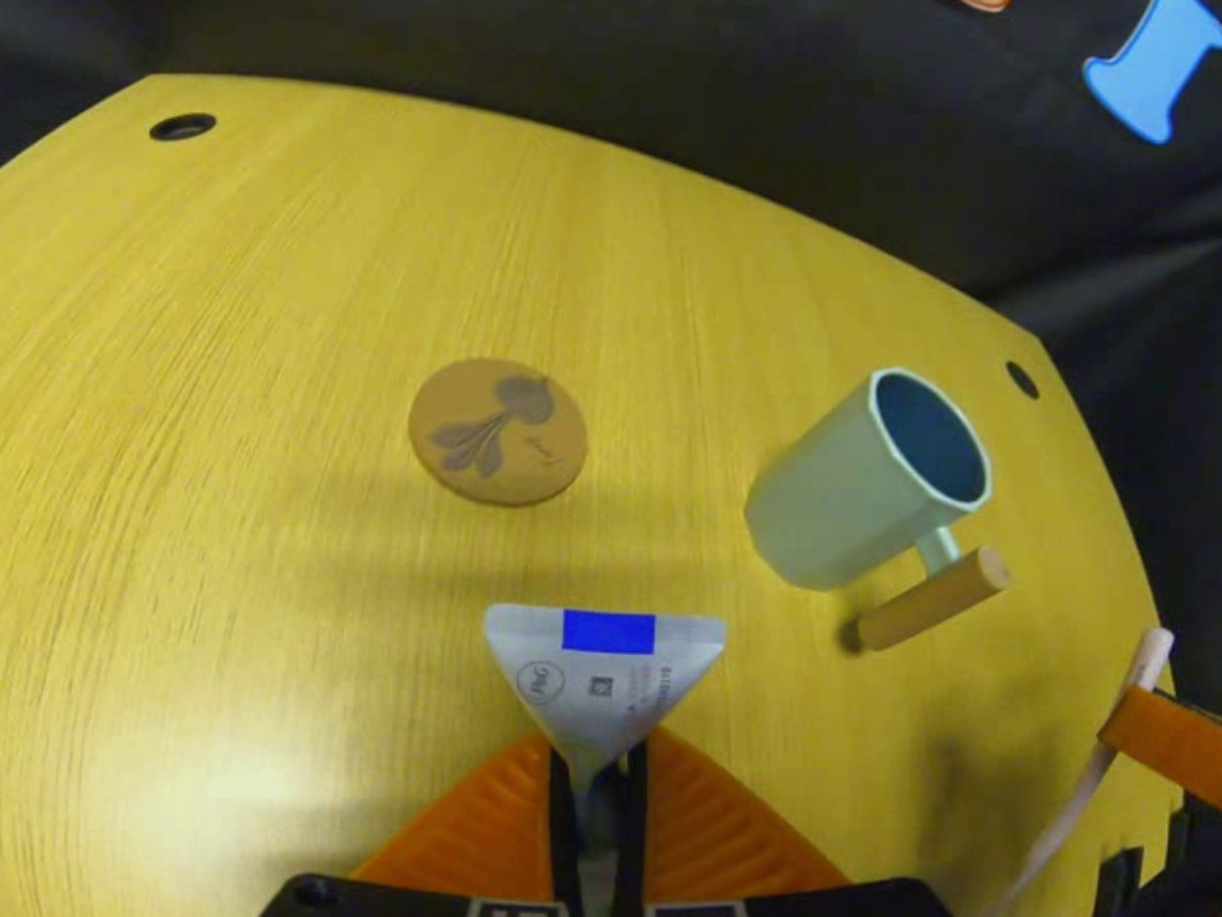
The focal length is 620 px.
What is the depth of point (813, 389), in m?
0.390
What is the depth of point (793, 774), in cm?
23.4
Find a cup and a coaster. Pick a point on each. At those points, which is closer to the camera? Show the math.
Cup: at (865, 494), depth: about 22.7 cm
Coaster: at (494, 410), depth: about 28.2 cm
Depths: 22.7 < 28.2
Answer: cup
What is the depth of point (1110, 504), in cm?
50.2
